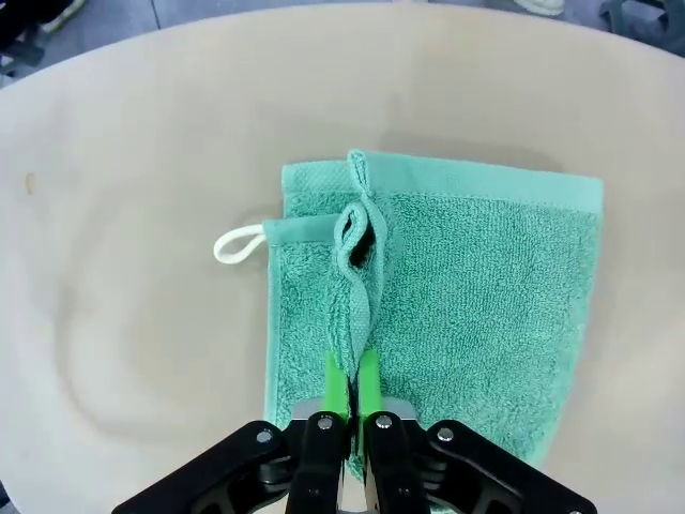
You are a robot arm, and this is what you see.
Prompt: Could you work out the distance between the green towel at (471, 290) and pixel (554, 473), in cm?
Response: About 17.0 cm.

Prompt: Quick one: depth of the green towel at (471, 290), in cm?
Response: About 18.5 cm.

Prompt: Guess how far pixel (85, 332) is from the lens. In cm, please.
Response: About 26.9 cm.

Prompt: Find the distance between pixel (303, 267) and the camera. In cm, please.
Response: About 20.7 cm.

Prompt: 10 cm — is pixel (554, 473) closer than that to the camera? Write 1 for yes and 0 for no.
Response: 0

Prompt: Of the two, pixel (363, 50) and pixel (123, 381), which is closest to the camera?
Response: Pixel (363, 50).

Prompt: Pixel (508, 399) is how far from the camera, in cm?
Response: About 18.8 cm.

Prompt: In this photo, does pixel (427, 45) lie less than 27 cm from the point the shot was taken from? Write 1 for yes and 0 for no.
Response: 1

